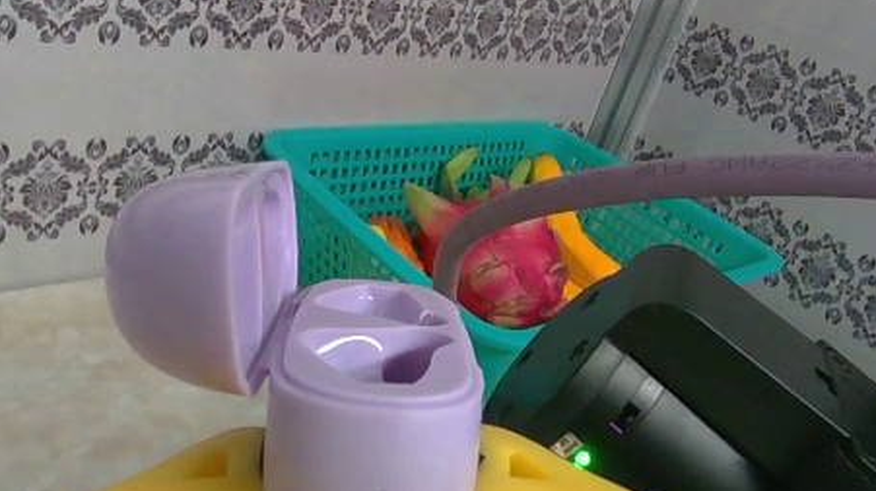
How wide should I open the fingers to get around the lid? My estimate is 2.2 cm.
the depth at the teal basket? Roughly 61.3 cm from the viewpoint.
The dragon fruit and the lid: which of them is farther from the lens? Farther: the dragon fruit
